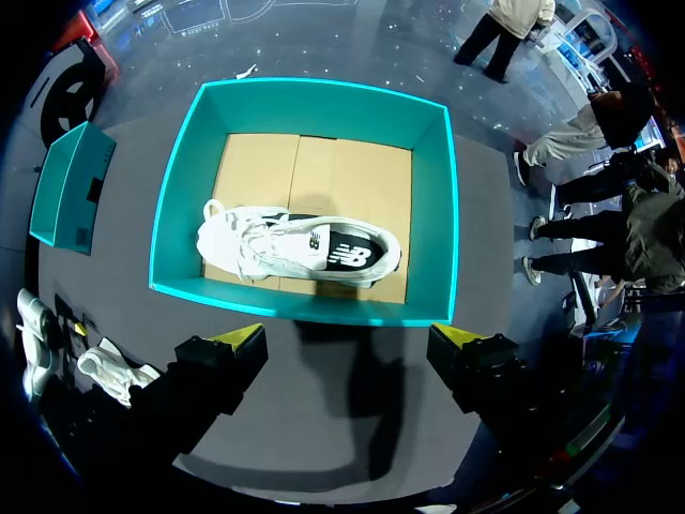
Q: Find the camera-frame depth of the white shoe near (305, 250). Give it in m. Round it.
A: approx. 0.26 m
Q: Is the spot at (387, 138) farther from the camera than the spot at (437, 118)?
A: yes
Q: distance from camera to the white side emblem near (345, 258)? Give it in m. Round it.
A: approx. 0.32 m
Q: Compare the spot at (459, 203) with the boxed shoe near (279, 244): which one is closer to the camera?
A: the boxed shoe near (279, 244)
